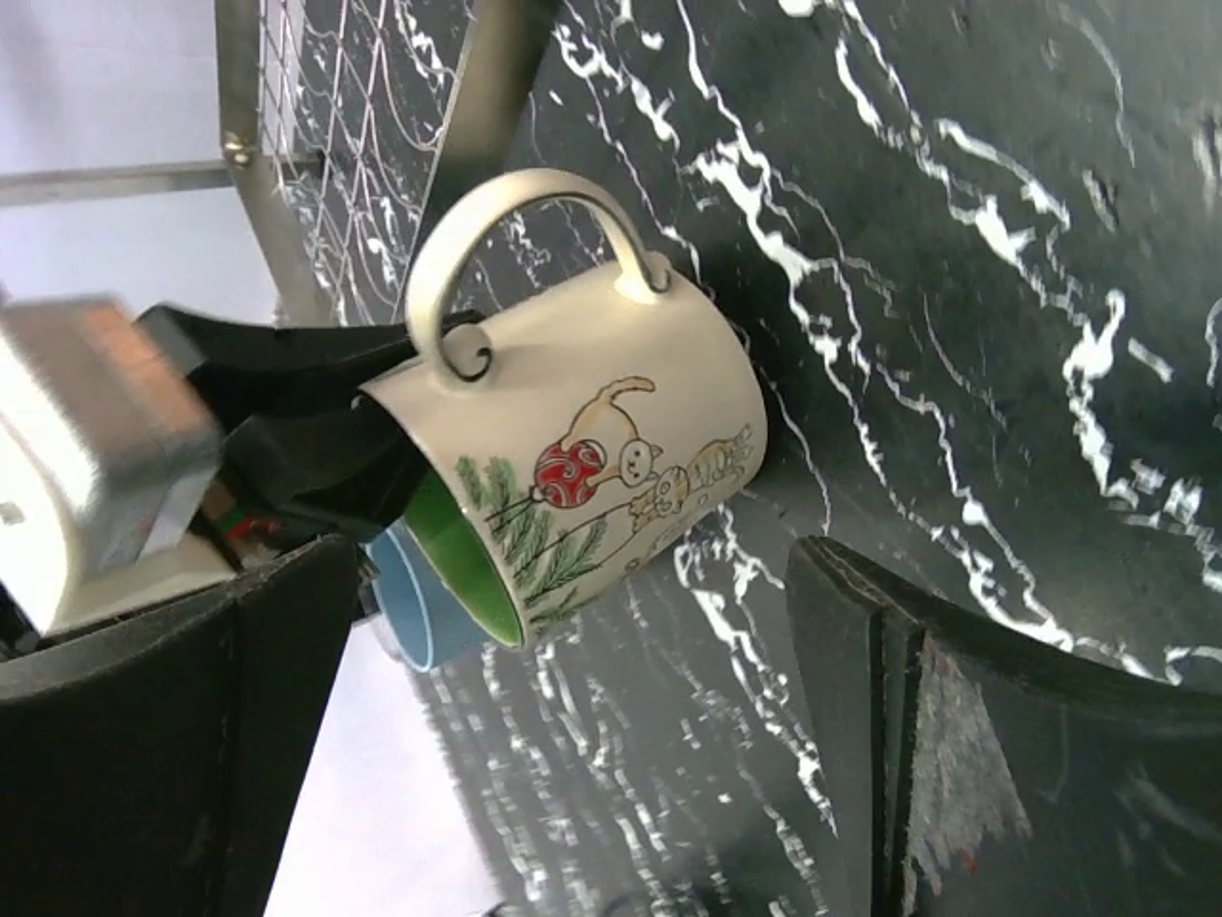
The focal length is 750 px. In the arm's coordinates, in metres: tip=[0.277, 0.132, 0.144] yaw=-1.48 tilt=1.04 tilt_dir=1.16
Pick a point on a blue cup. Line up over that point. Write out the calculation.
Blue cup: pixel (434, 629)
Spot straight below the gripper: (948, 414)
Gap right in the image ≈ -0.158 m
Gap up in the image ≈ -0.135 m
Image right, in the arm's axes = (cos(yaw), sin(yaw)) = (cos(-1.48), sin(-1.48)) = (0.091, -0.996)
Image up, in the arm's axes = (-sin(yaw), cos(yaw)) = (0.996, 0.091)
Move = gap right × image right + gap up × image up = -0.158 × (0.091, -0.996) + (-0.135) × (0.996, 0.091) = (-0.149, 0.145) m
New position = tip + move = (0.277, 0.132) + (-0.149, 0.145) = (0.128, 0.277) m
Length of the move = √((-0.149)² + 0.145²) = 0.208 m
Lined up before moving (within 0.02 m)? 0.208 ≥ 0.02, so no
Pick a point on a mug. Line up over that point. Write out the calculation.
Mug: pixel (583, 421)
Spot straight below the gripper: (948, 414)
Gap right in the image ≈ -0.063 m
Gap up in the image ≈ -0.004 m
Image right, in the arm's axes = (cos(yaw), sin(yaw)) = (cos(-1.48), sin(-1.48)) = (0.091, -0.996)
Image up, in the arm's axes = (-sin(yaw), cos(yaw)) = (0.996, 0.091)
Move = gap right × image right + gap up × image up = -0.063 × (0.091, -0.996) + (-0.004) × (0.996, 0.091) = (-0.010, 0.062) m
New position = tip + move = (0.277, 0.132) + (-0.010, 0.062) = (0.267, 0.194) m
Length of the move = √((-0.010)² + 0.062²) = 0.063 m
Lined up before moving (within 0.02 m)? 0.063 ≥ 0.02, so no
